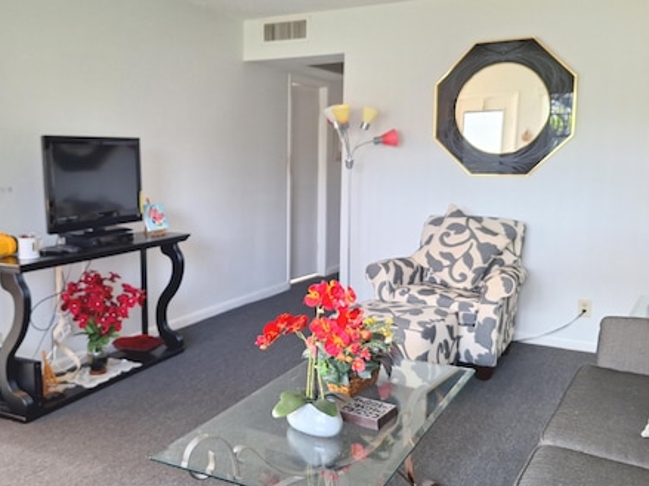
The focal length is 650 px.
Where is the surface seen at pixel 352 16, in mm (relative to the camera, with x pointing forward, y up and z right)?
(4880, 1682, 202)

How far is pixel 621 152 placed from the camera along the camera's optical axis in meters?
4.26

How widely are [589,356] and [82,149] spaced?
3.36 m

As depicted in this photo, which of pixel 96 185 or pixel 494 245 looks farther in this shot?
pixel 494 245

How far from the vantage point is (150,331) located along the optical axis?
175 inches

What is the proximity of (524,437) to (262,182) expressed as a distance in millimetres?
3346

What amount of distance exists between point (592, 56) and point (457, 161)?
1046mm

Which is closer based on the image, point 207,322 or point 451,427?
point 451,427

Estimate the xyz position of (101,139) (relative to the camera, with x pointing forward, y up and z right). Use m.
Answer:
(3.59, 0.59, -1.26)

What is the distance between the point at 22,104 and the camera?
3410 mm

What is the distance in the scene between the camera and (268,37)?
203 inches

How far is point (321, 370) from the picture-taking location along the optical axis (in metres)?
2.02

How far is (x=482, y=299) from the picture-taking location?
12.4ft

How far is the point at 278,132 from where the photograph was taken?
589cm

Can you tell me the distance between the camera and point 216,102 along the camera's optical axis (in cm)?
501

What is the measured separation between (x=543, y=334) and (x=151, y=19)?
3403 mm

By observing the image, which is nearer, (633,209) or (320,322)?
(320,322)

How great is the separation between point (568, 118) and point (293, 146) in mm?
2656

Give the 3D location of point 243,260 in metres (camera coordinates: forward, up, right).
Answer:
(5.50, -0.15, -0.70)

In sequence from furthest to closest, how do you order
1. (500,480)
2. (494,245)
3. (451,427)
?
(494,245) → (451,427) → (500,480)

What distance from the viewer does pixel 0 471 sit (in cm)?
253

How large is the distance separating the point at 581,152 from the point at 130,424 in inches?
128

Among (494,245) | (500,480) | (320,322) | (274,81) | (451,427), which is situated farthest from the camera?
(274,81)
